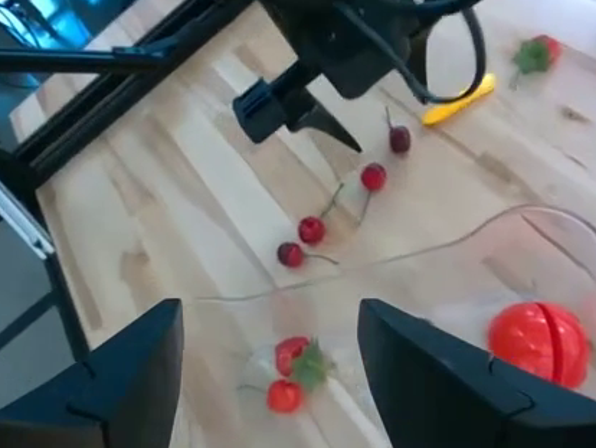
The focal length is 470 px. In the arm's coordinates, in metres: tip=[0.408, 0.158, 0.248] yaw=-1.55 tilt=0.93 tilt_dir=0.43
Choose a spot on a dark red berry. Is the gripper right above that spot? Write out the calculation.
Dark red berry: pixel (290, 254)
Where the gripper would land: (433, 420)
Gap right in the image ≈ -0.088 m
Gap up in the image ≈ 0.132 m
Image right, in the arm's axes = (cos(yaw), sin(yaw)) = (cos(-1.55), sin(-1.55)) = (0.021, -1.000)
Image up, in the arm's axes = (-sin(yaw), cos(yaw)) = (1.000, 0.021)
Move = gap right · image right + gap up · image up = -0.088 · (0.021, -1.000) + 0.132 · (1.000, 0.021) = (0.130, 0.091) m
Goal = tip + move = (0.408, 0.158) + (0.130, 0.091) = (0.538, 0.249) m
Length of the move = √(0.130² + 0.091²) = 0.159 m
Lined up (within 0.02 m)? 0.159 ≥ 0.02, so no
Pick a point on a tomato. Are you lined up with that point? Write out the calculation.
Tomato: pixel (536, 336)
Where the gripper would land: (433, 420)
Gap right in the image ≈ 0.067 m
Gap up in the image ≈ 0.038 m
Image right, in the arm's axes = (cos(yaw), sin(yaw)) = (cos(-1.55), sin(-1.55)) = (0.021, -1.000)
Image up, in the arm's axes = (-sin(yaw), cos(yaw)) = (1.000, 0.021)
Move = gap right · image right + gap up · image up = 0.067 · (0.021, -1.000) + 0.038 · (1.000, 0.021) = (0.039, -0.066) m
Goal = tip + move = (0.408, 0.158) + (0.039, -0.066) = (0.447, 0.092) m
Length of the move = √(0.039² + (-0.066)²) = 0.077 m
Lined up (within 0.02 m)? 0.077 ≥ 0.02, so no
